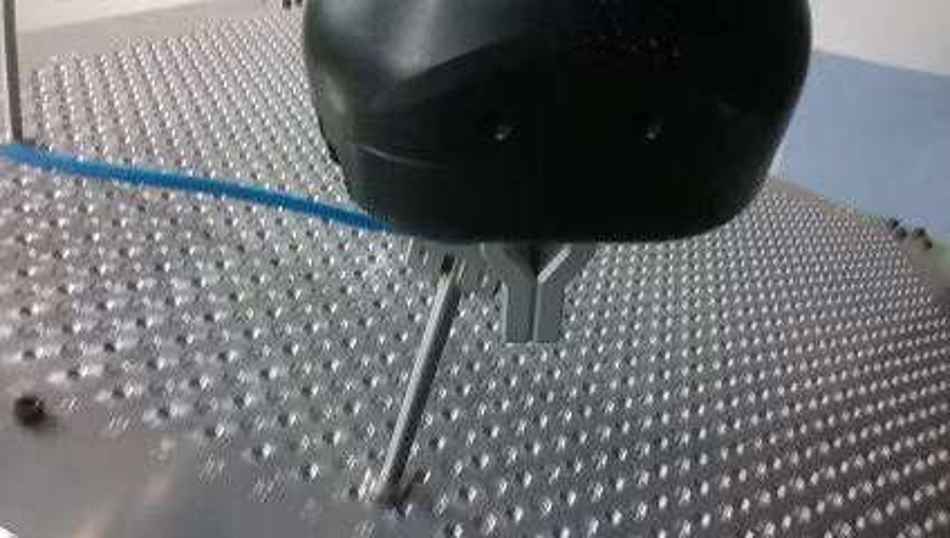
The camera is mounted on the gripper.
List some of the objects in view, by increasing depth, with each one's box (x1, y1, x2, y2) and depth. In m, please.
1. metal rod: [374, 258, 464, 504], 0.232 m
2. black screw: [13, 395, 45, 426], 0.245 m
3. metal rod: [2, 0, 25, 141], 0.358 m

